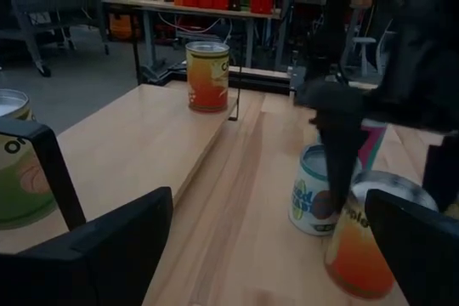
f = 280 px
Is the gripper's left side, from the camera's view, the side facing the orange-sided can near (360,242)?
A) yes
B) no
B
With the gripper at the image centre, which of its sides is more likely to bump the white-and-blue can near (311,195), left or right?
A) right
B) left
A
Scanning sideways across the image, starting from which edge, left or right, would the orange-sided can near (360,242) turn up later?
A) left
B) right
A
